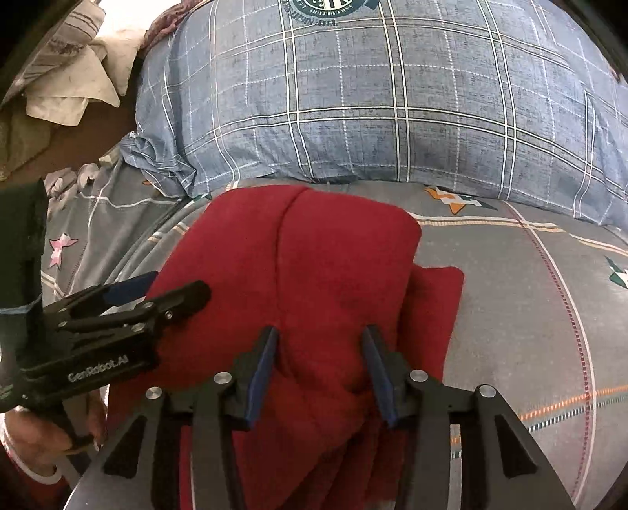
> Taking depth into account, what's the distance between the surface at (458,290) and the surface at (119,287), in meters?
0.251 meters
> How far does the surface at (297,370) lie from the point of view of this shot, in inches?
4.1 inches
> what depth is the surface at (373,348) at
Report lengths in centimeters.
9.5 centimeters
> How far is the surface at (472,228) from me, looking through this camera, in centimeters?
21.6 centimeters
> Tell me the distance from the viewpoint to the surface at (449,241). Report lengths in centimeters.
20.8 centimeters
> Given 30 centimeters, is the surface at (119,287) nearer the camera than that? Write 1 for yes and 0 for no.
1
